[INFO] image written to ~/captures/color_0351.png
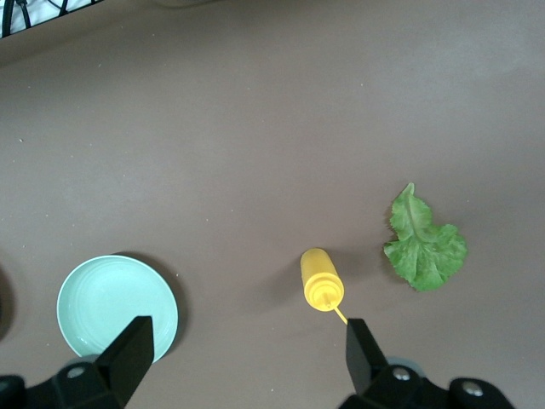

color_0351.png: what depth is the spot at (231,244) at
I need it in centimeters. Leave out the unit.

53.3

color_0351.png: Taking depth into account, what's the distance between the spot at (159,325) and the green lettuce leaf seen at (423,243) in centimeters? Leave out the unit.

44.6

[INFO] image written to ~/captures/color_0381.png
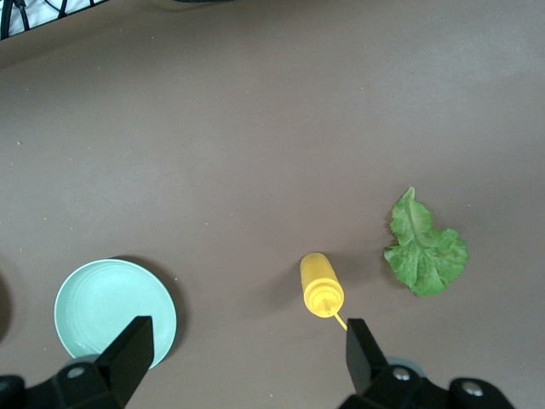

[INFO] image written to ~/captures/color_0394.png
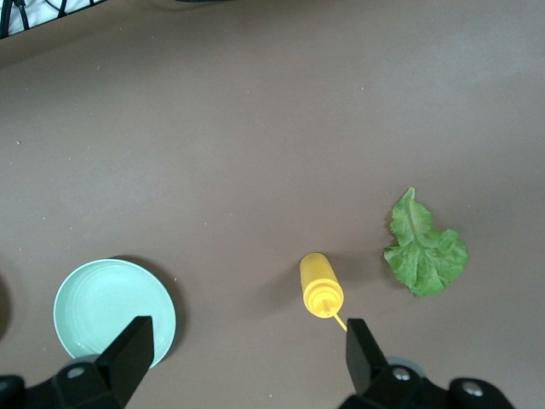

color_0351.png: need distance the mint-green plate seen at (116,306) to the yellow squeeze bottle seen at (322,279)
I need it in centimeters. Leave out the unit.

36.3

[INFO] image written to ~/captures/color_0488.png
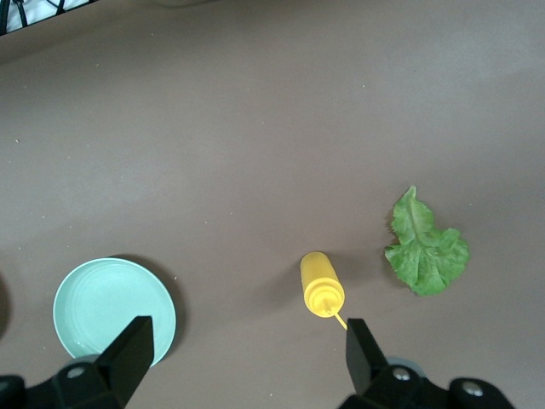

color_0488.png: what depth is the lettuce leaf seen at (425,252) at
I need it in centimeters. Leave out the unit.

50.8

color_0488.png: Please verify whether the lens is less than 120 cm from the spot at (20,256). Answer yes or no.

yes

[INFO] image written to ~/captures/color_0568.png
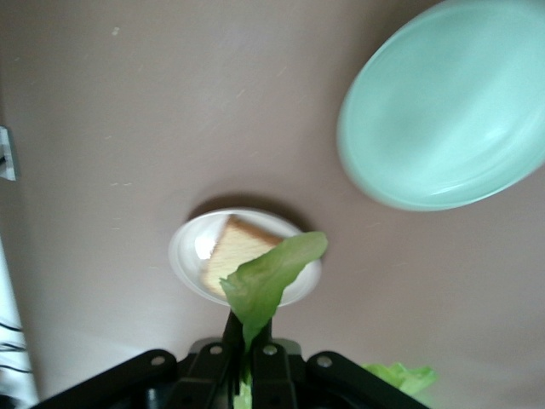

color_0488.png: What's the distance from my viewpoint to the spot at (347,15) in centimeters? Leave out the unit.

47.8

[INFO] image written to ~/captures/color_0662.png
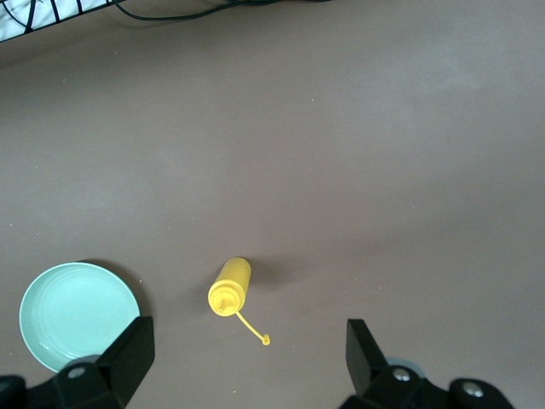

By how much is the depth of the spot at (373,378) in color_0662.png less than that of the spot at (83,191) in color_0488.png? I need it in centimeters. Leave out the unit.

41.2

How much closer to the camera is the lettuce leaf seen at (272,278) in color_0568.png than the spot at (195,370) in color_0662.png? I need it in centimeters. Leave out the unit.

42.7

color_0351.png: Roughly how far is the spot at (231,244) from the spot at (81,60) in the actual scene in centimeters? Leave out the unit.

37.1

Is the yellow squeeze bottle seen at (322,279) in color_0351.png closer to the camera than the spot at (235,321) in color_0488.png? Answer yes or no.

yes

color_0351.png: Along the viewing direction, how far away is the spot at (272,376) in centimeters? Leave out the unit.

55.8

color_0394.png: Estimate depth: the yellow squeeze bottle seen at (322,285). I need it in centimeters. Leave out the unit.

38.8

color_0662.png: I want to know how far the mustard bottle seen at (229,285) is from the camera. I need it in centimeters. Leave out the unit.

42.4

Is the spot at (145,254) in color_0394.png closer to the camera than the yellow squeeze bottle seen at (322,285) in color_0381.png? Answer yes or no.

no

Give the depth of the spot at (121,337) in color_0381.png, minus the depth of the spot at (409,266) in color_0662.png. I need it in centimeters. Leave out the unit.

-43.3

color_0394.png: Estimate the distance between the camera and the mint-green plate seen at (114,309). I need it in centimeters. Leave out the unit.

53.9

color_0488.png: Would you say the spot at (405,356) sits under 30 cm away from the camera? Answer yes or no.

no

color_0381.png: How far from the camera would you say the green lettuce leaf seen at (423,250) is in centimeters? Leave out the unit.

50.9

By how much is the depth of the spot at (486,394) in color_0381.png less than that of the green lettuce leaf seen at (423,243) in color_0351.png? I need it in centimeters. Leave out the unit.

42.0

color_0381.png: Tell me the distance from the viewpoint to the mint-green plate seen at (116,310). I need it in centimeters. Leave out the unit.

54.0

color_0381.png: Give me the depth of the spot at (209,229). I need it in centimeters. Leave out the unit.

52.6

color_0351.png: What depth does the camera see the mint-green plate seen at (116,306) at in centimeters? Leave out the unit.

54.5

